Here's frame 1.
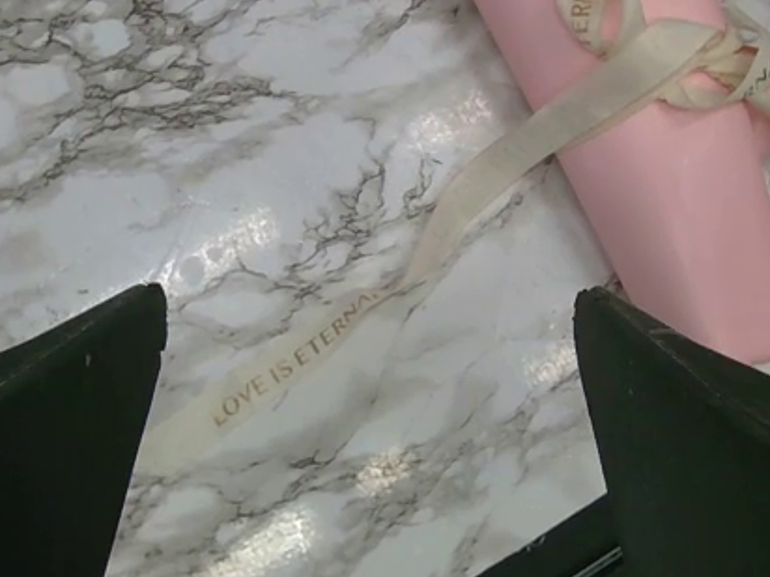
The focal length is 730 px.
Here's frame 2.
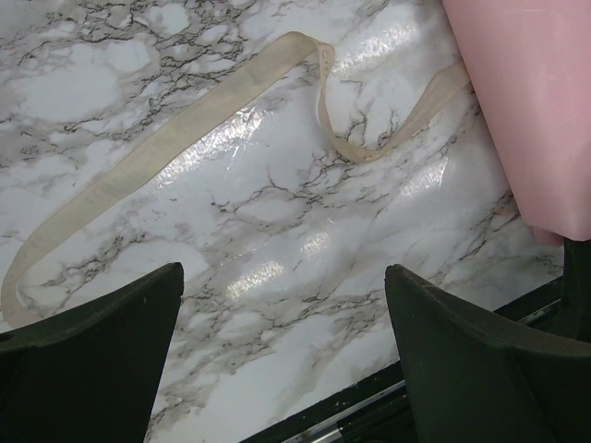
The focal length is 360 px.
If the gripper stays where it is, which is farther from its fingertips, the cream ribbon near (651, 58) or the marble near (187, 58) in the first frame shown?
marble
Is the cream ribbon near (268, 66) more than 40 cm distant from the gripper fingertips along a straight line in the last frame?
no
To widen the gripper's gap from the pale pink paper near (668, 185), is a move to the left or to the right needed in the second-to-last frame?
left
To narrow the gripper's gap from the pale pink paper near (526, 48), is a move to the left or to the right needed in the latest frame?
right
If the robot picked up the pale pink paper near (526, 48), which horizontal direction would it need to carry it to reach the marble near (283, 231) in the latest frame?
left
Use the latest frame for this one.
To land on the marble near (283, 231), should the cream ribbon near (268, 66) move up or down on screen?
down
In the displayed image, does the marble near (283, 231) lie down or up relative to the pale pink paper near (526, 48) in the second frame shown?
down
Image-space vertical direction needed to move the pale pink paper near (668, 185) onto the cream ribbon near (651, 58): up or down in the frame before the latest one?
up
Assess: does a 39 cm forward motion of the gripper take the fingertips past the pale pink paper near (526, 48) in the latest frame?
yes
